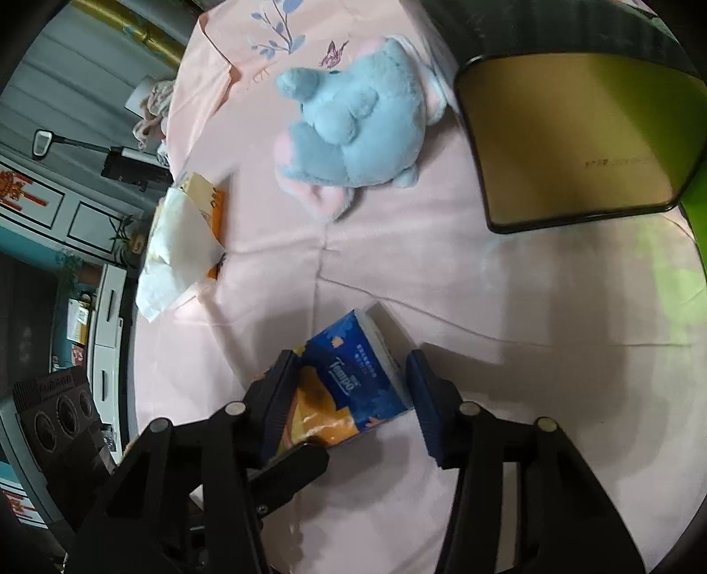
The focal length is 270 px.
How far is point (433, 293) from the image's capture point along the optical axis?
0.124 metres

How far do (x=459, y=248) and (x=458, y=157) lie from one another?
0.059 meters

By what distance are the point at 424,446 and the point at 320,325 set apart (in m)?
0.086

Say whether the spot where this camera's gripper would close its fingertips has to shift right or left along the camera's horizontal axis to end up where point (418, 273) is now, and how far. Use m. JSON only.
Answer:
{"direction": "right", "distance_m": 0.029}

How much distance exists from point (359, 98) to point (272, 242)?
0.409 ft

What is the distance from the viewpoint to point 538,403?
86mm

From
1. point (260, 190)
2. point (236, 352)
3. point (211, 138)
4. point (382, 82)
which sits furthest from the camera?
point (211, 138)

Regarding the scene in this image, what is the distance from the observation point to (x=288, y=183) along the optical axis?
0.166 meters

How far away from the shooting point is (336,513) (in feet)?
0.365

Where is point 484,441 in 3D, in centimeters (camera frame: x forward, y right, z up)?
(6.2, 3.6, -4.3)

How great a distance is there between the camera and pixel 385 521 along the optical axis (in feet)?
0.324

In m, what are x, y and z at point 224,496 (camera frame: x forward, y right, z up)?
(0.042, -0.030, -0.047)

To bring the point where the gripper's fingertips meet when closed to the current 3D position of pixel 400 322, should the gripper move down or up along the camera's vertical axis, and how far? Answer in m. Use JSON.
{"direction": "up", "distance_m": 0.021}

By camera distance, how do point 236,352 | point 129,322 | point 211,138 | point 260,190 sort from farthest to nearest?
1. point 129,322
2. point 211,138
3. point 260,190
4. point 236,352

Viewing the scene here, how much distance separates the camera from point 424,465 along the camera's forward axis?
0.102 meters

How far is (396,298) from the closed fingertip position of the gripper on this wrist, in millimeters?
37

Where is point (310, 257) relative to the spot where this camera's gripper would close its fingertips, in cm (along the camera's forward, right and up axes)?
(4.2, -3.0, 5.7)

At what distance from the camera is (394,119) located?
110mm

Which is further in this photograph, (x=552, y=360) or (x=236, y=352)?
(x=236, y=352)

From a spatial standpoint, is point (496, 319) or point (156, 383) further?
point (156, 383)

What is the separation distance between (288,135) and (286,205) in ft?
0.282

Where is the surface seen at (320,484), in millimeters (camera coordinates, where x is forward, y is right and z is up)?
(122, -20, -109)

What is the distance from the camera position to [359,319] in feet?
0.394

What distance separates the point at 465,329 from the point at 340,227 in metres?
0.096

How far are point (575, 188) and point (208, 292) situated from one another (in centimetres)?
27.4

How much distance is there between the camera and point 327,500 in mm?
116

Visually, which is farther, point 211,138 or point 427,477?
point 211,138
